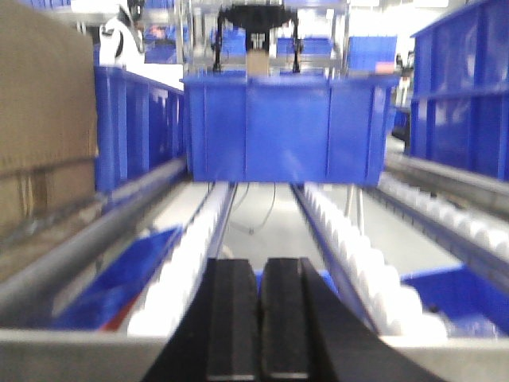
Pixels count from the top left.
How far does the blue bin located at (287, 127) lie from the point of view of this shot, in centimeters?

63.4 centimeters

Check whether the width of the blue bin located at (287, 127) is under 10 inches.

yes

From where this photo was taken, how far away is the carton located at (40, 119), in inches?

12.8 inches

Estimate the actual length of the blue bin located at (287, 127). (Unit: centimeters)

32.1 centimeters

